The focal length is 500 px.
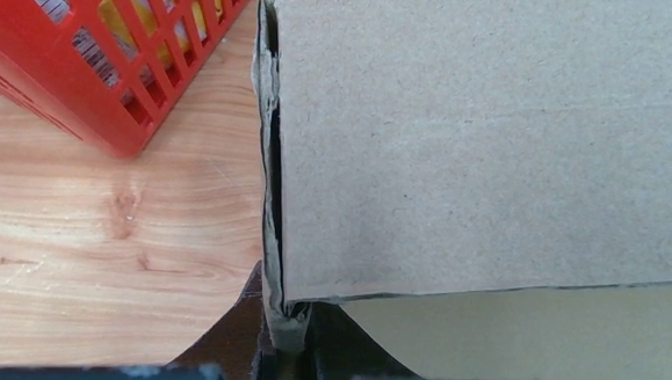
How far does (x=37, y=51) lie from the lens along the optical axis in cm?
15.4

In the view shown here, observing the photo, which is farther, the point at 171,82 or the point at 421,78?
the point at 171,82

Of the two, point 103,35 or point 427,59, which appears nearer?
point 427,59

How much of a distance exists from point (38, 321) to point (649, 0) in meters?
0.270

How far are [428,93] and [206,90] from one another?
0.737ft

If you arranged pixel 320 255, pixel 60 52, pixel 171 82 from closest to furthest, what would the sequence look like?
1. pixel 320 255
2. pixel 60 52
3. pixel 171 82

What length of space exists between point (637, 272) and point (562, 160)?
0.068 ft

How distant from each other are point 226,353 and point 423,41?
0.062 m

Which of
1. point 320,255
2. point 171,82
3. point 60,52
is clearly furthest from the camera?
point 171,82

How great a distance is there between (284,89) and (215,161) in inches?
7.82

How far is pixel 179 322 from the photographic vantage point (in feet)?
0.792

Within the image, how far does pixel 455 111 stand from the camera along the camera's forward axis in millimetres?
85

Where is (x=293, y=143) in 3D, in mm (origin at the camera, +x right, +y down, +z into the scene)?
(-7, -7, 80)

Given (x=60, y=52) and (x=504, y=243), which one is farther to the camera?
(x=60, y=52)

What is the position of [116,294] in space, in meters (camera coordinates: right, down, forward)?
(-0.112, 0.054, 0.245)

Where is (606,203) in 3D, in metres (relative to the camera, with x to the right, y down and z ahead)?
(0.043, 0.002, 0.083)

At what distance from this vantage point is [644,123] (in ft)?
0.290

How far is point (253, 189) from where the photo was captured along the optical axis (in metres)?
0.267

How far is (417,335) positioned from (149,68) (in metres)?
0.177

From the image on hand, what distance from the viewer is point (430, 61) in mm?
87

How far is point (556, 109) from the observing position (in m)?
0.087

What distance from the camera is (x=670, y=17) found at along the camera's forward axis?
95 mm

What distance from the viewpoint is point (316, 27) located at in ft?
0.286
